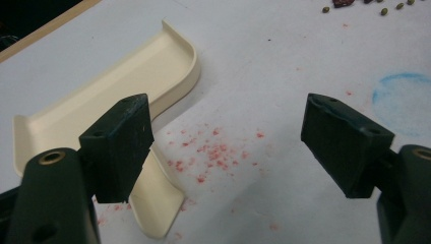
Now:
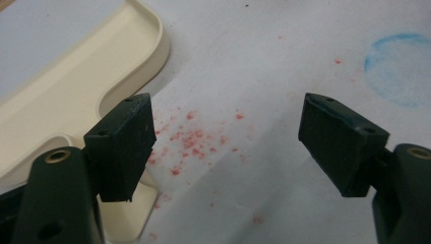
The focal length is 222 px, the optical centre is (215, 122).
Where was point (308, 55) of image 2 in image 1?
[323, 86]
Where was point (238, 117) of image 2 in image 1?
[259, 136]
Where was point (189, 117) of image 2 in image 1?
[215, 133]
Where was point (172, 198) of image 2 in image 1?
[197, 203]
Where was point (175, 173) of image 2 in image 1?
[200, 181]
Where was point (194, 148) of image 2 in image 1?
[218, 160]
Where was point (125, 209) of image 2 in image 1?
[154, 209]
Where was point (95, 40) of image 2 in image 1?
[133, 60]
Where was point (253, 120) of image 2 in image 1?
[272, 139]
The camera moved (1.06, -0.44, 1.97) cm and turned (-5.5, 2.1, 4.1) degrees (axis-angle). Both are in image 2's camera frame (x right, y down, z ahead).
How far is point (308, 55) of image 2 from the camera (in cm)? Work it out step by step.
Match in image 1: (323, 86)
Lens distortion: small
With the camera's turn undone = (323, 86) rotated by (5.5, -2.1, -4.1) degrees = (312, 57)
Parallax in x = 312 − 308 = 4 px, too small to triangulate
Depth ≈ 14.1 cm
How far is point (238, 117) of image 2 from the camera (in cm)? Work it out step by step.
Match in image 1: (259, 136)
Lens distortion: small
With the camera's turn undone = (259, 136) rotated by (5.5, -2.1, -4.1) degrees = (251, 112)
Parallax in x = 251 − 238 = 13 px
Pixels from centre = 251 − 215 = 36 px
Depth = (focal length × move right − pixels from centre × move ahead) ÷ parallax = (222 × 1.06 − 36 × 1.97) ÷ 13 = (235.32 − 70.92) ÷ 13 = 164.4 ÷ 13 = 12.6 cm
